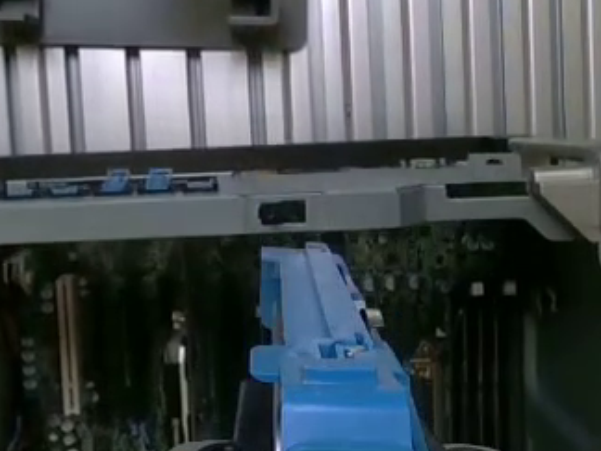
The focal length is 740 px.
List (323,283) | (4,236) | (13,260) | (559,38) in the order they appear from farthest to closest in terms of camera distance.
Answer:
(559,38) > (13,260) > (4,236) > (323,283)

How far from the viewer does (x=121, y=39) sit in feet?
1.491

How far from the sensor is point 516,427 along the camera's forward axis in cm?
50.1

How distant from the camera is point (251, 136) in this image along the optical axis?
0.475m

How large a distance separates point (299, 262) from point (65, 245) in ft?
0.907

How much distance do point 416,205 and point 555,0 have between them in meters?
0.238

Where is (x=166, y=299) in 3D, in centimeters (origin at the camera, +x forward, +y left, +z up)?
(47.2, 8.7, -4.7)

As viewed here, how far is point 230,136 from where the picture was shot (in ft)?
1.553

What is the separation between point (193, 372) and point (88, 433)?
0.081 metres

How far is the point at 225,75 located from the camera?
469 mm

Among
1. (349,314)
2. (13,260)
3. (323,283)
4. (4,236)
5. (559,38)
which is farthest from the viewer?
(559,38)

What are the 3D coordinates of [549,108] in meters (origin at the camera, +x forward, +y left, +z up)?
(0.489, -0.164, 0.078)

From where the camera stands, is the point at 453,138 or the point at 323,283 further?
the point at 453,138

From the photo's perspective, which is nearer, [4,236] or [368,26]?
[4,236]

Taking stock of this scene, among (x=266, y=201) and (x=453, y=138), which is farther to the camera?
(x=453, y=138)

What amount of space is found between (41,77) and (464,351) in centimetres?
32.7

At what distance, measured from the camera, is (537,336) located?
0.484m

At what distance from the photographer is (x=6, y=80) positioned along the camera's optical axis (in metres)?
0.456

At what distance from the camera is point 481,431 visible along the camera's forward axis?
498 mm

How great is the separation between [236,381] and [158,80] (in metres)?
0.200

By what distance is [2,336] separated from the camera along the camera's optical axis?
0.451 metres

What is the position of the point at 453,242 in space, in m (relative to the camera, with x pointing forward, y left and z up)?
(0.483, -0.098, -0.010)

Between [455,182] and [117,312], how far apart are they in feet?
0.791
